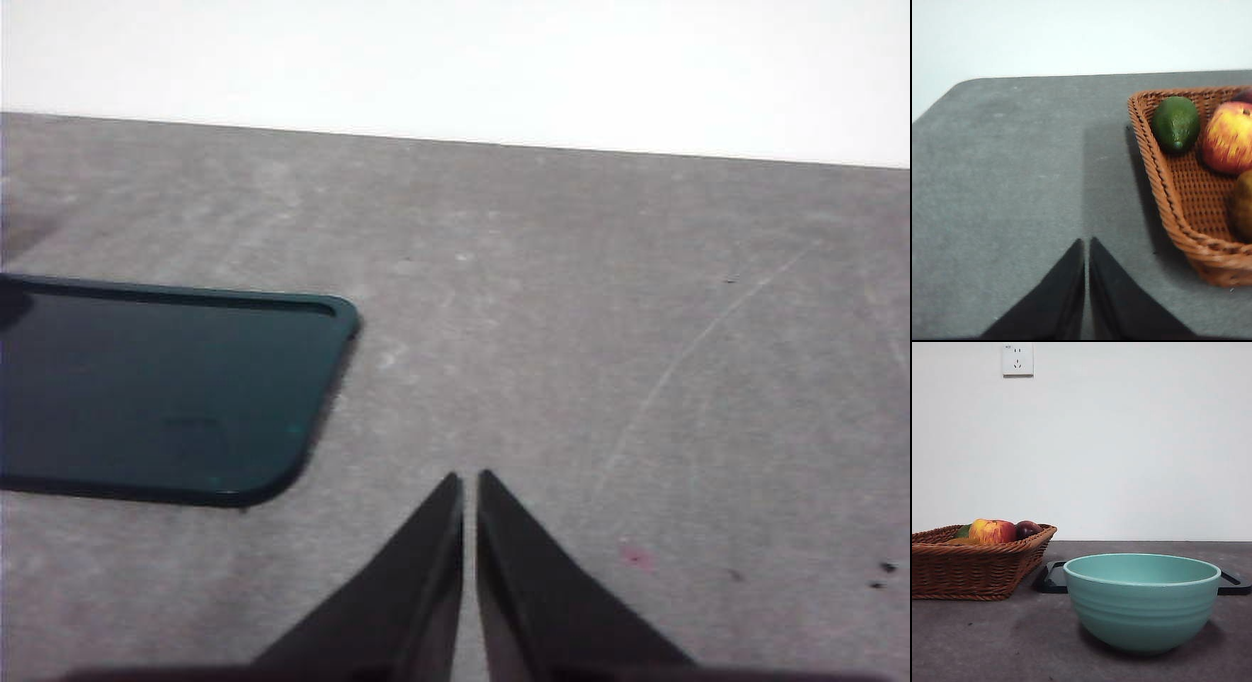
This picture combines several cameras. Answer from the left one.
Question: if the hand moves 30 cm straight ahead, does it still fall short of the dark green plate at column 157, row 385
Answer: No.

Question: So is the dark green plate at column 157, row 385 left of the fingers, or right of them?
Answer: Left.

